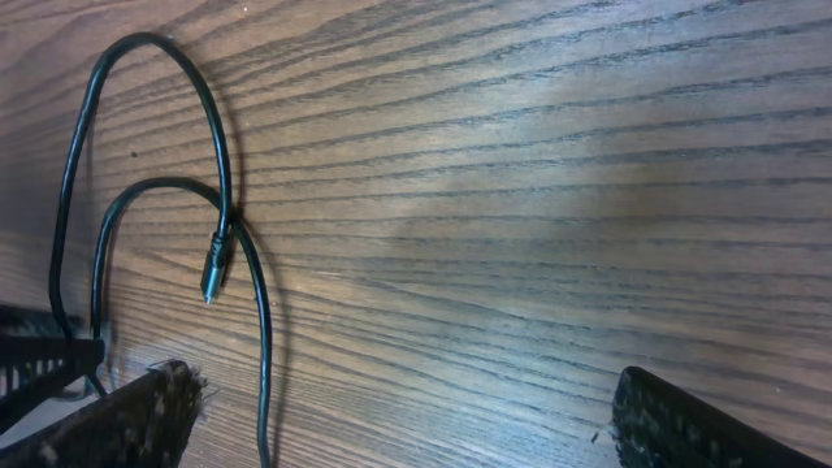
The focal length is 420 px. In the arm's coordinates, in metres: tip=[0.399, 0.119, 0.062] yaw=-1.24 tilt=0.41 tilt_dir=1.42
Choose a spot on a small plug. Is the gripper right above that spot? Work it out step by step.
Small plug: at (217, 254)
Spot straight below the gripper: (481, 282)
Gap right in the picture ≈ -0.125 m
Gap up in the picture ≈ -0.001 m
Picture right, in the arm's axes = (cos(yaw), sin(yaw)) = (cos(-1.24), sin(-1.24)) = (0.325, -0.946)
Picture up, in the arm's axes = (-sin(yaw), cos(yaw)) = (0.946, 0.325)
Move = gap right × picture right + gap up × picture up = -0.125 × (0.325, -0.946) + (-0.001) × (0.946, 0.325) = (-0.042, 0.118) m
Goal = tip + move = (0.399, 0.119) + (-0.042, 0.118) = (0.357, 0.237) m
Length of the move = √((-0.042)² + 0.118²) = 0.125 m
Lined up (within 0.02 m)? 0.125 ≥ 0.02, so no
